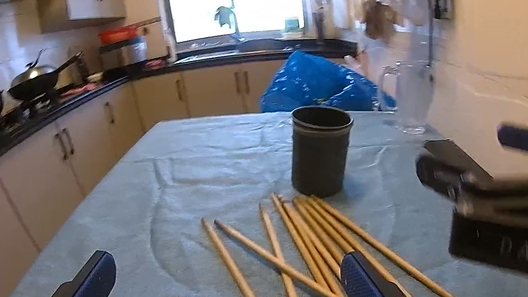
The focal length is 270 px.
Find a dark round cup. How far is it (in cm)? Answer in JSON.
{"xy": [320, 128], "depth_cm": 28.5}
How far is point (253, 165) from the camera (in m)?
0.43
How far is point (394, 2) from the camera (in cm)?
54.7
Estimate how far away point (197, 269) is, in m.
0.26
